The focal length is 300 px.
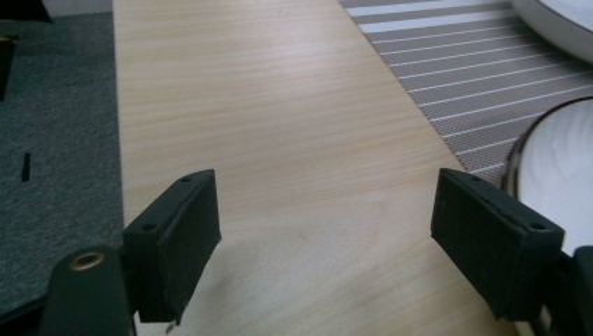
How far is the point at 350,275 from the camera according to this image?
0.416 feet

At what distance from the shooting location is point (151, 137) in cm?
15.4

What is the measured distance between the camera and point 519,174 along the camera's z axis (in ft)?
0.385

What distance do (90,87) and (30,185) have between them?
0.408 m

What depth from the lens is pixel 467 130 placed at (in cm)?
18.1

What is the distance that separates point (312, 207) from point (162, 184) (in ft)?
0.231

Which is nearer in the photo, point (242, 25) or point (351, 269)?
point (351, 269)

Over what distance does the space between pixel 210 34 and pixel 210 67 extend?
0.035 meters

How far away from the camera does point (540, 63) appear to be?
0.229 meters

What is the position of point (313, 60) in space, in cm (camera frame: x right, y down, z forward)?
(1.1, -7.1, 20.1)

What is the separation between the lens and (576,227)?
0.137 m

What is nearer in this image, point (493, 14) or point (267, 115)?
point (267, 115)

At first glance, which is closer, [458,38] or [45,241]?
[458,38]

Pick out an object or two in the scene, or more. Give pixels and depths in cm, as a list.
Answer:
- larger plate [567, 161]: 14.7 cm

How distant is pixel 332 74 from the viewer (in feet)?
0.640

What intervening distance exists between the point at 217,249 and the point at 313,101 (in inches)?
3.97

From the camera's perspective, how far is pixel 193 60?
189mm

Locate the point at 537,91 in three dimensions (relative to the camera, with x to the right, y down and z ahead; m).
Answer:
(0.168, -0.053, 0.210)
